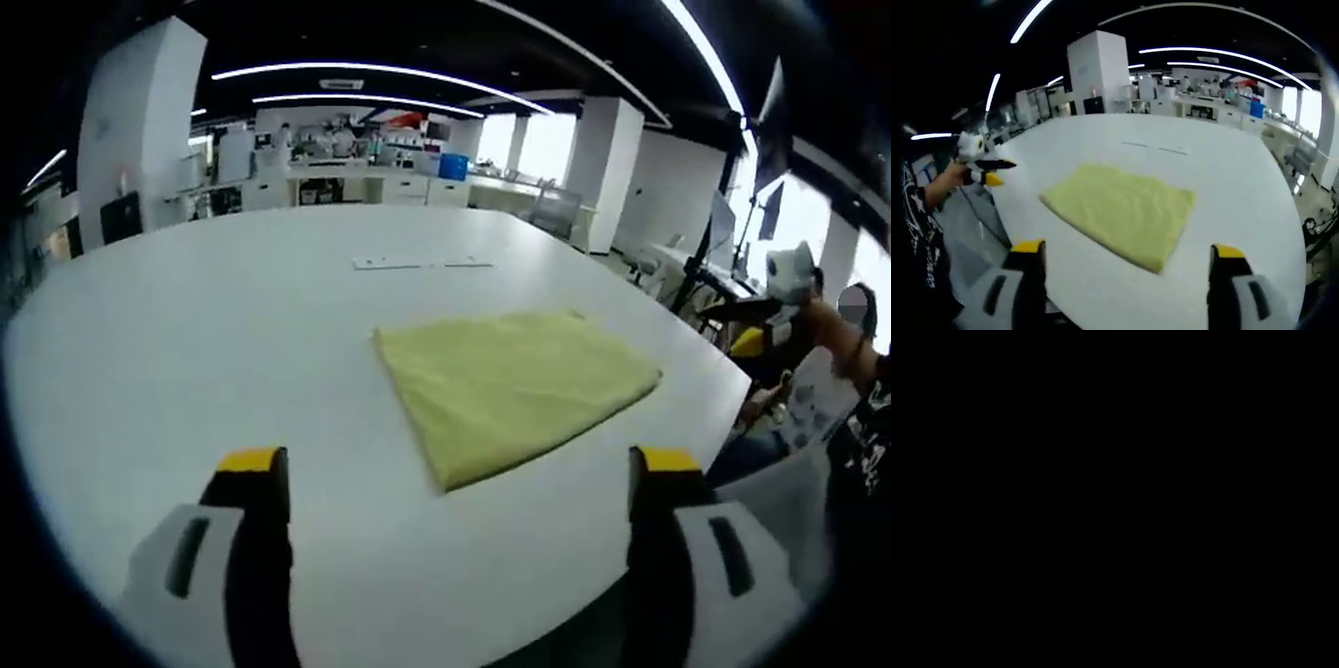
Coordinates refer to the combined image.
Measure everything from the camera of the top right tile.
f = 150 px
Depth of the garment at [1120, 211] from the viewer? Reply in plain English.
Answer: The garment at [1120, 211] sits about 31.1 cm away.
What depth would a depth sensor at the camera report for the spot at pixel [1100, 288]? Reply in plain English.
Answer: Roughly 17.6 cm from the viewpoint.
Which is closer: the table at [1243, 178], the spot at pixel [1096, 264]? Reply in plain English.
Answer: The spot at pixel [1096, 264], I think.
Report the depth value at the spot at pixel [1111, 116]. Reply in plain English.
Answer: The depth is 118.3 cm.
How far is the spot at pixel [1161, 260] from me, looking through this camera? Reply in plain English.
Answer: The depth is 20.8 cm.
The spot at pixel [1031, 188] is it farther from camera than the spot at pixel [1148, 246]?
Answer: yes
please estimate depth for the spot at pixel [1183, 234]
Reply in plain English.
Answer: Roughly 24.4 cm from the viewpoint.
